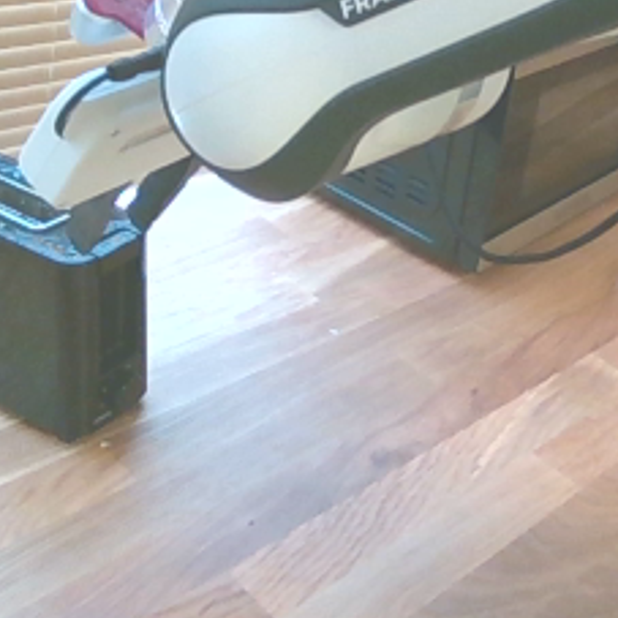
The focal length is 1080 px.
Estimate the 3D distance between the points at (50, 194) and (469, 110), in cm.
22.6
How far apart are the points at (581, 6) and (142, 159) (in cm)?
32.6
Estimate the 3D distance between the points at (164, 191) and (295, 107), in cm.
31.5
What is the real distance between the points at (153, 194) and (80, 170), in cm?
15.8
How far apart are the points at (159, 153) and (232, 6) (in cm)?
21.3
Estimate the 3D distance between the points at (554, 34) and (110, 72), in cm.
25.7
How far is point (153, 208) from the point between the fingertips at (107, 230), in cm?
3.2
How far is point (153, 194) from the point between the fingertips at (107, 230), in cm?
3.8
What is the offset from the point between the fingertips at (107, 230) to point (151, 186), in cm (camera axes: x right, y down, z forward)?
2.8, -2.9, 0.2
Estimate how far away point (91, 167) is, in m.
0.565
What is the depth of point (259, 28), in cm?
42.3
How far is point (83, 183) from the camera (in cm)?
57.4
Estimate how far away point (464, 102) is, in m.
0.511
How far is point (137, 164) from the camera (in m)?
0.607
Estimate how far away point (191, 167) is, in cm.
69.7
